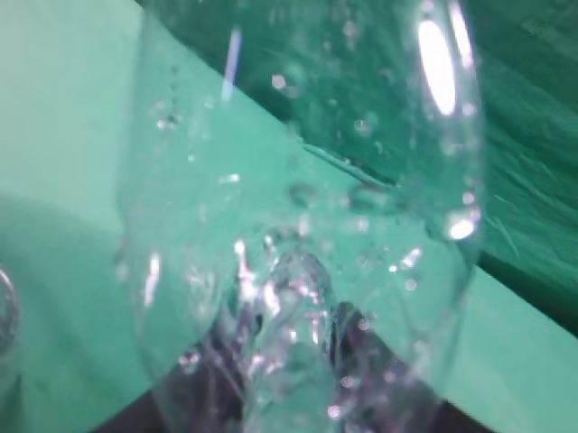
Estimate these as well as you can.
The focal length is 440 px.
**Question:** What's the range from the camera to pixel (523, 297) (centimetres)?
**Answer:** 47.1 cm

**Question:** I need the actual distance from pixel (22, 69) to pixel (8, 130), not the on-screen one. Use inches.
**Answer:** 3.1 in

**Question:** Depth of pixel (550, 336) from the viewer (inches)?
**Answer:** 17.7 in

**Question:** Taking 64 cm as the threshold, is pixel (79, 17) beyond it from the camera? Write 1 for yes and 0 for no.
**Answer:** 0

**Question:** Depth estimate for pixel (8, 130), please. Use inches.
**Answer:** 14.6 in

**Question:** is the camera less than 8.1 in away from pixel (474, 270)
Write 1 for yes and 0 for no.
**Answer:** 0

